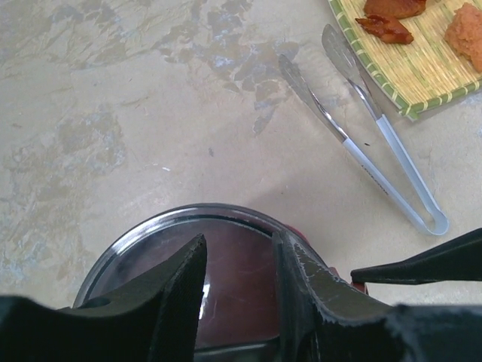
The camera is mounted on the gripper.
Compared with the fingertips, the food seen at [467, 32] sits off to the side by 21.4 cm right.
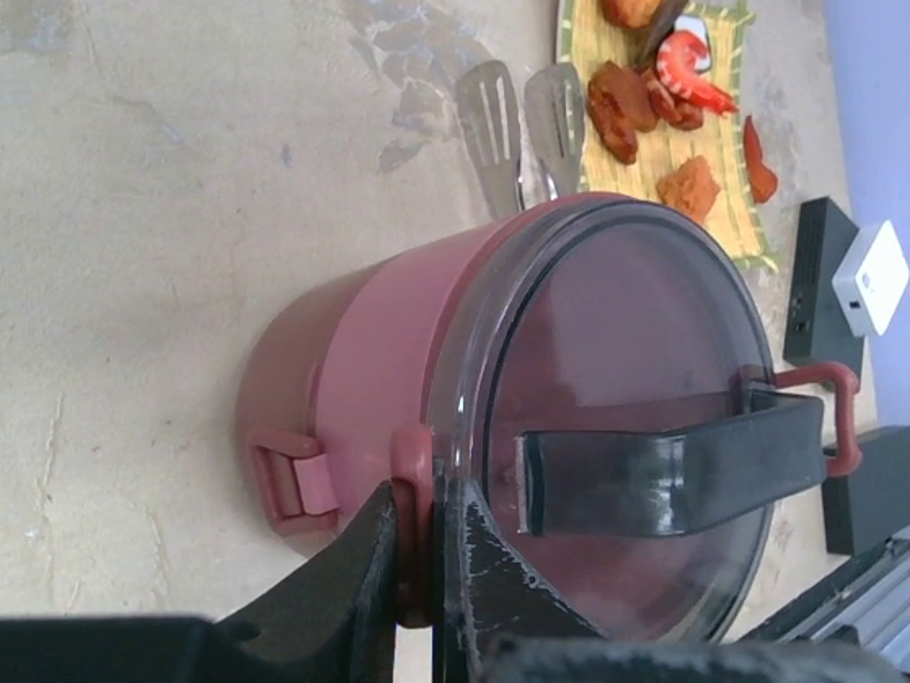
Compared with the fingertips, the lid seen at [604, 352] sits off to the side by 4.6 cm right.
